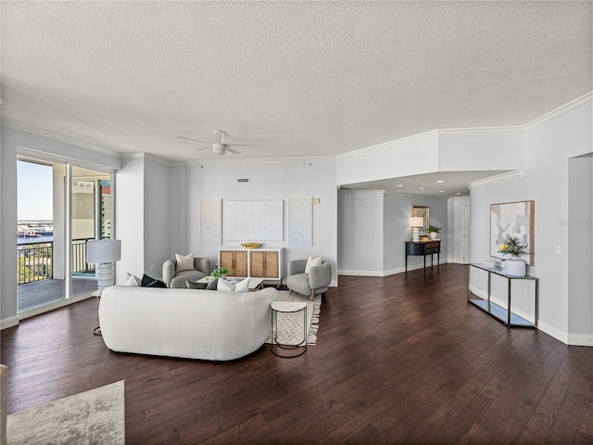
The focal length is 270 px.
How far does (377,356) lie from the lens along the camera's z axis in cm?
292

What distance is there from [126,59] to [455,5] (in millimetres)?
2513

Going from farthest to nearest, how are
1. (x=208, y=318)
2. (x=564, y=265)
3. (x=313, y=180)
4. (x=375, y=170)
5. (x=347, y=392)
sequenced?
1. (x=313, y=180)
2. (x=375, y=170)
3. (x=564, y=265)
4. (x=208, y=318)
5. (x=347, y=392)

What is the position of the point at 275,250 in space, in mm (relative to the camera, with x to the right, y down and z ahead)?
(-443, 600, 5699)

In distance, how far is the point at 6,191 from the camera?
144 inches

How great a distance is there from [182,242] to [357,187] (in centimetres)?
433

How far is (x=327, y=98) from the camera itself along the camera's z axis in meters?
3.01

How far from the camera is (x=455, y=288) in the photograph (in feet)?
18.4

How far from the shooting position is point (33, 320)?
12.9 ft

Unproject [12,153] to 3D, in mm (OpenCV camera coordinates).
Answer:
(-3952, -961, 3732)

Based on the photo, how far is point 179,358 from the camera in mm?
2896

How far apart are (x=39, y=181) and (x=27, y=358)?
2.87m

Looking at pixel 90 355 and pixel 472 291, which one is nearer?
pixel 90 355

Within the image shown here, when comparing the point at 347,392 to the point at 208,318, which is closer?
the point at 347,392

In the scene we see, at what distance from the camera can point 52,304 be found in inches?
172

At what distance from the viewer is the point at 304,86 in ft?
8.97

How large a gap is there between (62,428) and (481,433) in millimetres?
2987

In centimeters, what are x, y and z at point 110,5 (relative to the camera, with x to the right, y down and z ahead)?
(-117, -137, 169)

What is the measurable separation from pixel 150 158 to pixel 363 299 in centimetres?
521

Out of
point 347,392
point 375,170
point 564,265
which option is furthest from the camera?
point 375,170

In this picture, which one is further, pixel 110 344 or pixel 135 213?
pixel 135 213

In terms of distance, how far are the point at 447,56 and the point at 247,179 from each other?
464 centimetres

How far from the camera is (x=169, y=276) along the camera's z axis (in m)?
5.23
